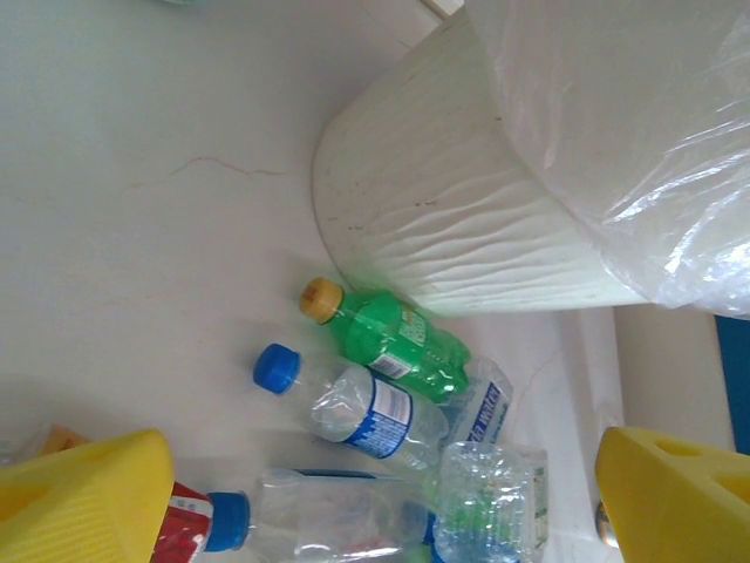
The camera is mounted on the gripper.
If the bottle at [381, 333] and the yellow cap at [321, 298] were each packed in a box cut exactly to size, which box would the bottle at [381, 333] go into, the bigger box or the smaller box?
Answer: the bigger box
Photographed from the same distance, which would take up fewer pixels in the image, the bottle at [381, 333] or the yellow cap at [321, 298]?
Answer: the yellow cap
